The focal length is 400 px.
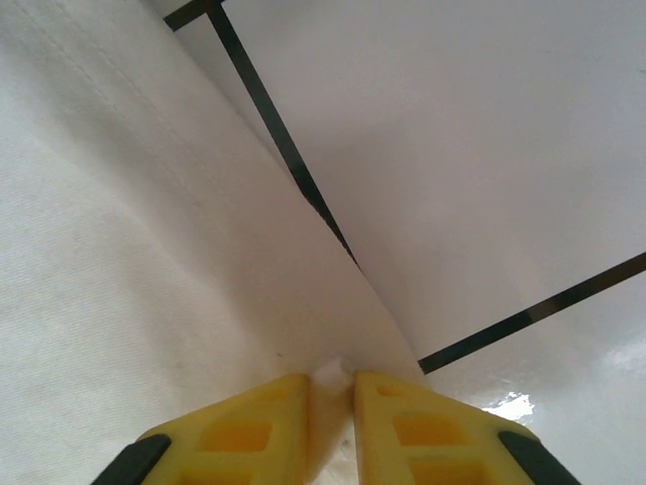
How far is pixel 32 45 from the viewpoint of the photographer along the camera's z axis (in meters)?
0.091

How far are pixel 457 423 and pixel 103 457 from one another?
3.69 inches

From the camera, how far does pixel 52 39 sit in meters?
0.091

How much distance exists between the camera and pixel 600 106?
3.50 inches

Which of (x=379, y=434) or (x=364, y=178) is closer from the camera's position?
(x=379, y=434)

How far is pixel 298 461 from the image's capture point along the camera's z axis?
67 millimetres

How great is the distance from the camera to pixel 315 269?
0.095 metres

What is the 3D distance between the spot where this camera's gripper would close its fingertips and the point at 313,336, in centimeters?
1.4

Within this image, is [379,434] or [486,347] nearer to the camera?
[379,434]

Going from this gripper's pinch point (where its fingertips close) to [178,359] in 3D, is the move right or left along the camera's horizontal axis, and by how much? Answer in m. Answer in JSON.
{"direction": "left", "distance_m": 0.038}

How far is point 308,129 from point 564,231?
6.4cm

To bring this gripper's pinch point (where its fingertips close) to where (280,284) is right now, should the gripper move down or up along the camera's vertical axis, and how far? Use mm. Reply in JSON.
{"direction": "up", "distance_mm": 26}

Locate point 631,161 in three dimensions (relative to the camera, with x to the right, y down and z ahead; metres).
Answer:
(0.070, -0.019, 0.089)

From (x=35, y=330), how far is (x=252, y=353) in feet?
0.193

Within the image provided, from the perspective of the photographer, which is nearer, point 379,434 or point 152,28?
point 379,434

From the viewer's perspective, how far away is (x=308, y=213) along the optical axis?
0.095 m

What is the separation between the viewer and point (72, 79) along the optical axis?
9.1cm

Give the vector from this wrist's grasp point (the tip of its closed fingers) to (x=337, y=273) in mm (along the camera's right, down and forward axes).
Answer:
(1, -28, 2)

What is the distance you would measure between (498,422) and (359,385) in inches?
1.07

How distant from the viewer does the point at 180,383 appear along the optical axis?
101 millimetres

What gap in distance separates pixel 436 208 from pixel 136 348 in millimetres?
82

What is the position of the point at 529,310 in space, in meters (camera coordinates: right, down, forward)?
(0.049, 0.015, 0.094)

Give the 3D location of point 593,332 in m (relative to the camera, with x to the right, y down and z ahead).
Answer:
(0.064, 0.020, 0.094)

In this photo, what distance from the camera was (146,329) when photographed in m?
0.100

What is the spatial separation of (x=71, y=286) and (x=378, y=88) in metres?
0.091
